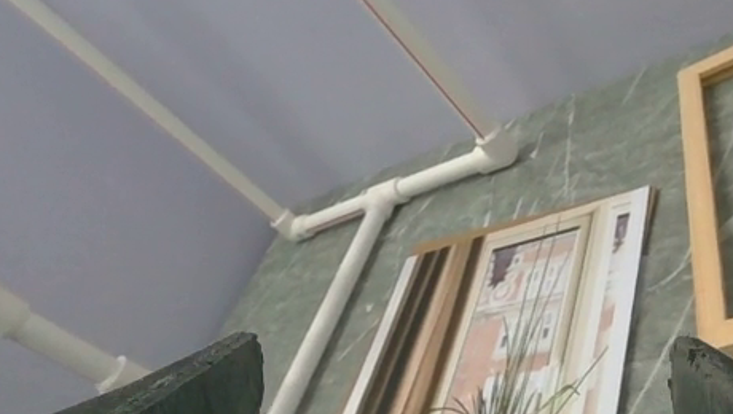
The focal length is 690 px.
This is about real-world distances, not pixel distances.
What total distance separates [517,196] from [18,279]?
600 mm

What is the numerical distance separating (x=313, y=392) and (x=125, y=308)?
34.9 cm

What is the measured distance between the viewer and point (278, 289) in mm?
987

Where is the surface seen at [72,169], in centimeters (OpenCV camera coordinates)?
(-37.2, -4.5, 97.4)

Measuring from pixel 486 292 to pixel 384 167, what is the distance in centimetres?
41.5

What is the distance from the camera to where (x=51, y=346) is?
23.36 inches

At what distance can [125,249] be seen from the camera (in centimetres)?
99.1

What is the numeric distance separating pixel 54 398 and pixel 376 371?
43.2 cm

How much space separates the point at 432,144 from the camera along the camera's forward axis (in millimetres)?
955

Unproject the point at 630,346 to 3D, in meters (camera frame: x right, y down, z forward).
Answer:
(0.194, 0.102, 0.482)

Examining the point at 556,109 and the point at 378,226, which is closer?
the point at 556,109

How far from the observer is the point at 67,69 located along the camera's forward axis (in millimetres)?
1007

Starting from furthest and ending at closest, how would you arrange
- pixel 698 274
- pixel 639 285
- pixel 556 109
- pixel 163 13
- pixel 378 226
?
pixel 163 13, pixel 378 226, pixel 556 109, pixel 639 285, pixel 698 274

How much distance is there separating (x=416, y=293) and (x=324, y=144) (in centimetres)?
38.4

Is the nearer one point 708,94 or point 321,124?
point 708,94

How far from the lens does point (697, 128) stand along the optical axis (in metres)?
0.57

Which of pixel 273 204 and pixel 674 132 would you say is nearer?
pixel 674 132

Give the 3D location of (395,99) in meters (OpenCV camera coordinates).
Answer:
(0.041, -0.139, 0.923)

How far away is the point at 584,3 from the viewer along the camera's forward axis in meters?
0.72

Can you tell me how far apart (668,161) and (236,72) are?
618 mm

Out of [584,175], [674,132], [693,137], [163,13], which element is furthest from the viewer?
[163,13]

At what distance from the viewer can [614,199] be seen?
1.968 feet

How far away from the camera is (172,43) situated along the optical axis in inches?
39.77
